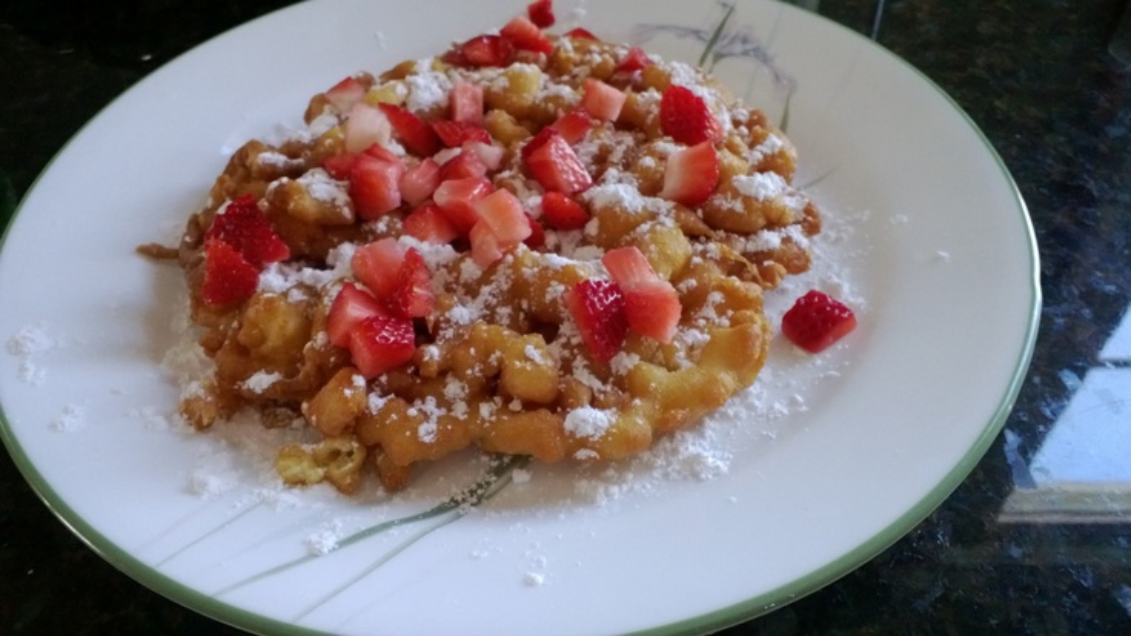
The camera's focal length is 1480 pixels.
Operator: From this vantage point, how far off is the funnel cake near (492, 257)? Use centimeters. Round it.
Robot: 36
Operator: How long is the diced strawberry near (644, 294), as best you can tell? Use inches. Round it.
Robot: 1
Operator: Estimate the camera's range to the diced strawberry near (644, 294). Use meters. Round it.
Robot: 0.34
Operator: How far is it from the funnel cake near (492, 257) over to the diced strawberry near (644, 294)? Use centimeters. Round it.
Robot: 4
